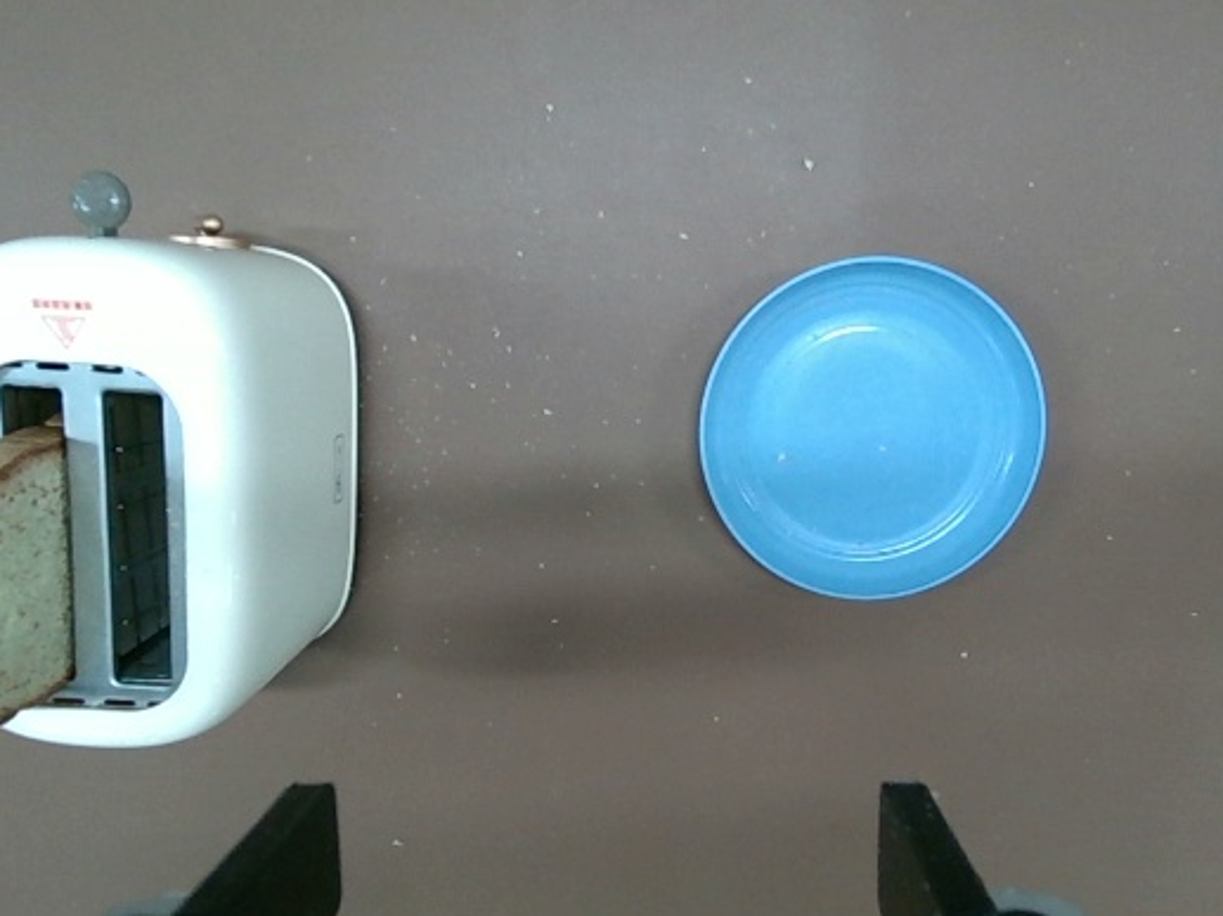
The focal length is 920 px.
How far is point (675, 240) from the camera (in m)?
0.526
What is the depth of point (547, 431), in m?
0.543
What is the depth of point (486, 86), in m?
0.509
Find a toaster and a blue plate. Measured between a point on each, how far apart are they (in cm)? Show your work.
Toaster: at (237, 493), depth ~ 38.7 cm
Blue plate: at (876, 424), depth ~ 53.9 cm
Difference across the image ~ 30.6 cm
Depth difference = 53.9 - 38.7 = 15.2 cm
Total distance = sqrt(difference across the image**2 + depth difference**2) = sqrt(30.6**2 + 15.2**2) = 34.2 cm
